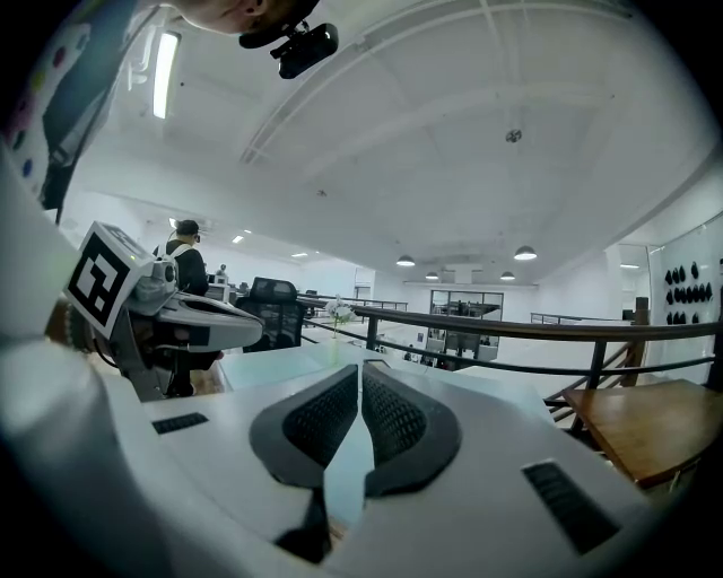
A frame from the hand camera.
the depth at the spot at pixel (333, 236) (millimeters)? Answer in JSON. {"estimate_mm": 3417}
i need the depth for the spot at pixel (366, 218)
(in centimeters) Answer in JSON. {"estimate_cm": 376.6}
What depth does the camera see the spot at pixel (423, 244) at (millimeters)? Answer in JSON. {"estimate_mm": 4544}
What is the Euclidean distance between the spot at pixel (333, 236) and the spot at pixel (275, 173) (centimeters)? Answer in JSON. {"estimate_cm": 163.7}
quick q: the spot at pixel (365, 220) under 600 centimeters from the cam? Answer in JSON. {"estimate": true}
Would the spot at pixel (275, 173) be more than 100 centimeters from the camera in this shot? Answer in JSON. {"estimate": true}
